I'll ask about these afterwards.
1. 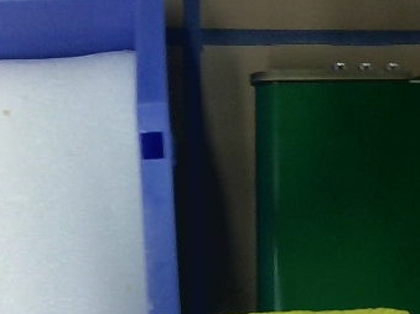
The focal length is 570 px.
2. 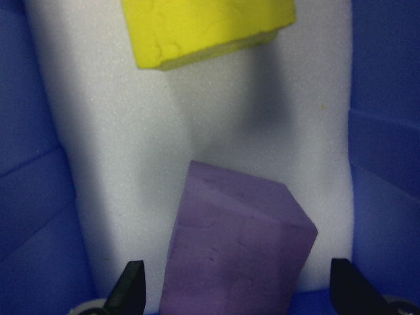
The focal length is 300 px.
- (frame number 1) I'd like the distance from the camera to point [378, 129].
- 25.8 cm
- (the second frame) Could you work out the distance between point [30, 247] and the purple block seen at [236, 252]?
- 9.8 cm
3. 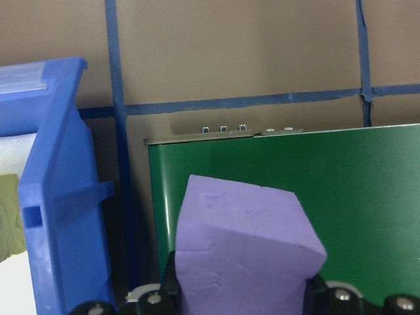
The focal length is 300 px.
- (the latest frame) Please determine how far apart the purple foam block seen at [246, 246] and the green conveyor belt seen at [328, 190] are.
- 12.7 cm
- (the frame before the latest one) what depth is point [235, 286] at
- 13.9 cm
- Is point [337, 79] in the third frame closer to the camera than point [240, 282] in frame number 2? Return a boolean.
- False
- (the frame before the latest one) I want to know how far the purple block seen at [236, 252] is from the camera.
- 13.5 cm
